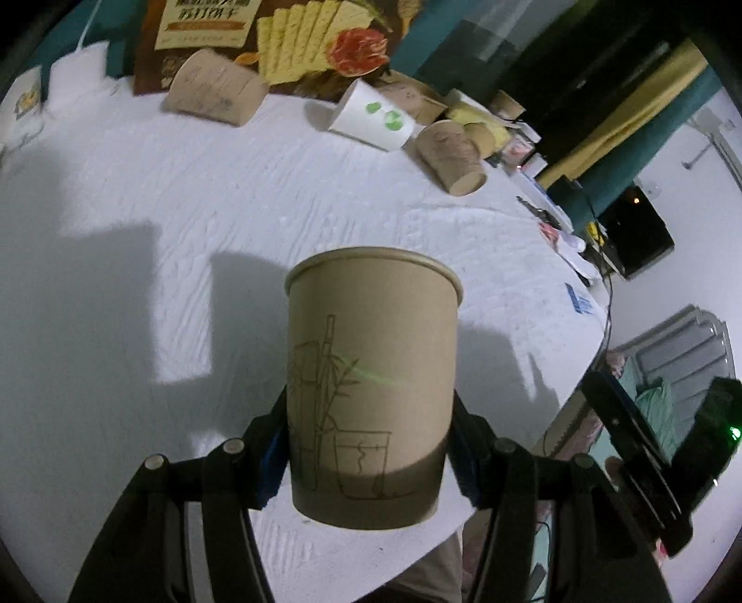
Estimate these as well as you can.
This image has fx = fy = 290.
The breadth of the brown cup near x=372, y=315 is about 5.5 centimeters.
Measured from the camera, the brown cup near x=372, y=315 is 8.3 centimeters away.
